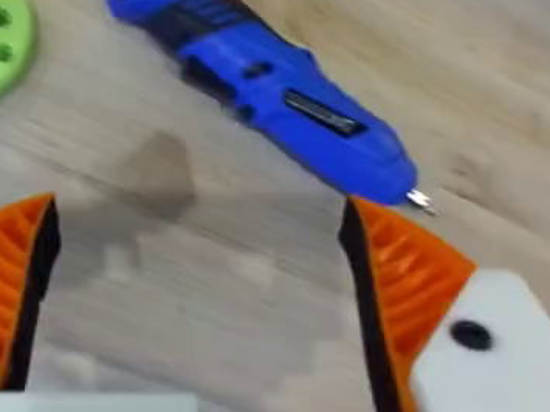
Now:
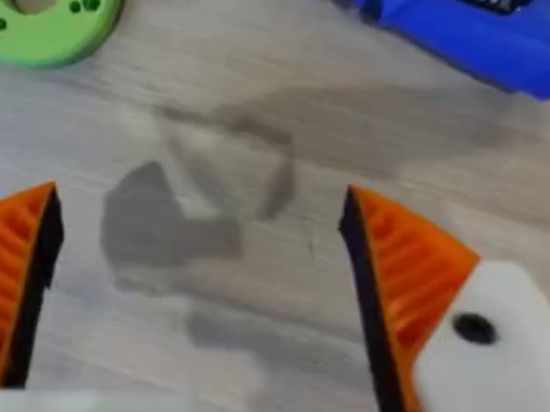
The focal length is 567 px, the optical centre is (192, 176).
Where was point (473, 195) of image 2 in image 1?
[315, 274]
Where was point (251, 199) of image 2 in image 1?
[129, 258]
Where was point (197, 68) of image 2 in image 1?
[95, 133]
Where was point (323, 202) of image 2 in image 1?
[195, 268]
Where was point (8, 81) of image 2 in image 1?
out of view
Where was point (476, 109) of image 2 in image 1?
[323, 202]
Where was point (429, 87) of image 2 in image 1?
[289, 179]
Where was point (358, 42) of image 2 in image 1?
[237, 133]
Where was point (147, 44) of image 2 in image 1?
[51, 103]
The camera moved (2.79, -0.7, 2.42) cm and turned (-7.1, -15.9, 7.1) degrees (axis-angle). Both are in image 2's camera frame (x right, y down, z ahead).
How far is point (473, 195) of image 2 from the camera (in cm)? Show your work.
Same point in image 1: (315, 274)
Lens distortion: small
Corrected for the turn = (315, 274) rotated by (7.1, 15.9, -7.1) degrees = (500, 181)
Parallax in x = 500 - 473 = 27 px
Pixels from centre = 500 - 192 = 308 px
Depth = (focal length × move right - pixels from centre × move ahead) / parallax = (567 × 2.79 - 308 × 2.42) / 27 = (1581.93 - 745.36) / 27 = 836.57 / 27 = 31.0 cm
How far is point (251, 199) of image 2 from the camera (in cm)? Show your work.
Same point in image 1: (129, 258)
Lens distortion: small
Corrected for the turn = (129, 258) rotated by (7.1, 15.9, -7.1) degrees = (293, 185)
Parallax in x = 293 - 251 = 42 px
Pixels from centre = 293 - 192 = 101 px
Depth = (focal length × move right - pixels from centre × move ahead) / parallax = (567 × 2.79 - 101 × 2.42) / 42 = (1581.93 - 244.42) / 42 = 1337.51 / 42 = 31.8 cm
